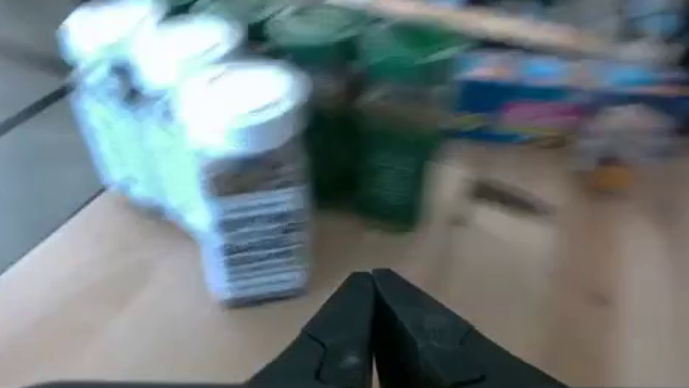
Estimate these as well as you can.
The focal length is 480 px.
The distance between the lens and the surface at 123,210 is 27.5 centimeters.
Depth-wise, of the surface at 578,232 and the surface at 241,104, the nearer is the surface at 241,104.
Of the surface at 415,243 and the surface at 538,128, the more distant from the viewpoint is the surface at 538,128.
Of the two, the surface at 2,45 and the surface at 420,196, the farther is the surface at 2,45.
